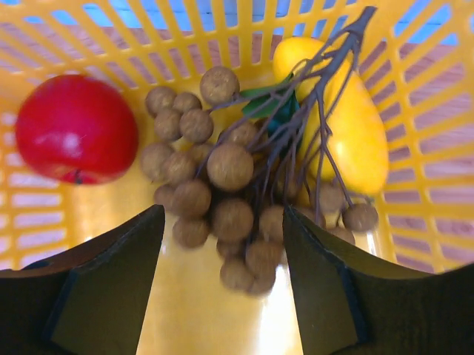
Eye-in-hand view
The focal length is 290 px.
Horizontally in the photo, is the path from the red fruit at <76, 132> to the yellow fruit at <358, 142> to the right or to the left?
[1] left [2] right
2
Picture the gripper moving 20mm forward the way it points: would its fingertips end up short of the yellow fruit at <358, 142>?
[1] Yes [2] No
1
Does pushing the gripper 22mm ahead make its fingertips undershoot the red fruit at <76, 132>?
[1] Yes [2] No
1
